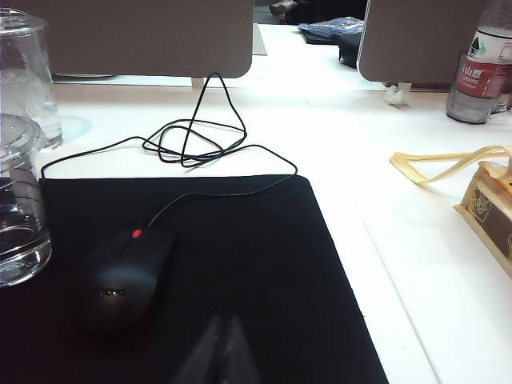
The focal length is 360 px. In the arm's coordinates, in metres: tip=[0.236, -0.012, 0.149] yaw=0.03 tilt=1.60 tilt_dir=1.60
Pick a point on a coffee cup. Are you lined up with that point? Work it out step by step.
Coffee cup: at (19, 208)
Going straight down, the gripper lands: below the image
Error right in the image: about -0.158 m
Error up in the image: about 0.147 m
Image right, in the arm's axes = (cos(yaw), sin(yaw)) = (cos(0.03), sin(0.03)) = (1.000, 0.030)
Image up, in the arm's axes = (-sin(yaw), cos(yaw)) = (-0.030, 1.000)
Move = error right * image right + error up * image up = -0.158 * (1.000, 0.030) + 0.147 * (-0.030, 1.000) = (-0.162, 0.142) m
New position = tip + move = (0.236, -0.012) + (-0.162, 0.142) = (0.074, 0.130) m
Length of the move = sqrt((-0.162)^2 + 0.142^2) = 0.215 m
Lined up (within 0.02 m)? 0.215 >= 0.02, so no
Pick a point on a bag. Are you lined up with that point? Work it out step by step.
Bag: at (489, 208)
Going straight down, the gripper lands: below the image
Error right in the image: about 0.219 m
Error up in the image: about 0.221 m
Image right, in the arm's axes = (cos(yaw), sin(yaw)) = (cos(0.03), sin(0.03)) = (1.000, 0.030)
Image up, in the arm's axes = (-sin(yaw), cos(yaw)) = (-0.030, 1.000)
Move = error right * image right + error up * image up = 0.219 * (1.000, 0.030) + 0.221 * (-0.030, 1.000) = (0.212, 0.228) m
New position = tip + move = (0.236, -0.012) + (0.212, 0.228) = (0.448, 0.216) m
Length of the move = sqrt(0.212^2 + 0.228^2) = 0.311 m
Lined up (within 0.02 m)? 0.311 >= 0.02, so no
